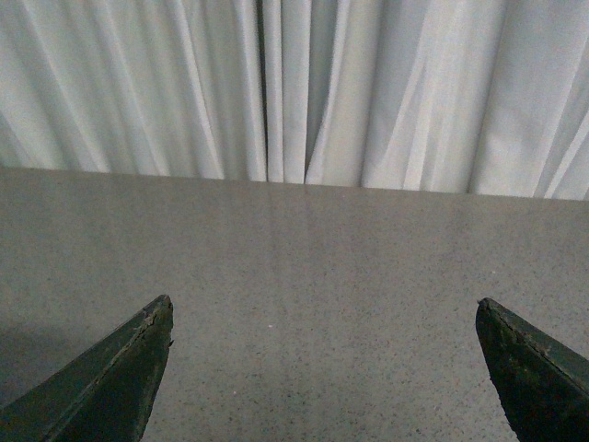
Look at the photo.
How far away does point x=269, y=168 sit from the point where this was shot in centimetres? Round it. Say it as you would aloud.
sixty-nine centimetres
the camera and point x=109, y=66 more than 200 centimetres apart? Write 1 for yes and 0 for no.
0
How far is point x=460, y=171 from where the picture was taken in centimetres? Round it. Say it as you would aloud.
sixty-three centimetres
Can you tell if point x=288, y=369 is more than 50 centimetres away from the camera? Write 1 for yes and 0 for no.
0
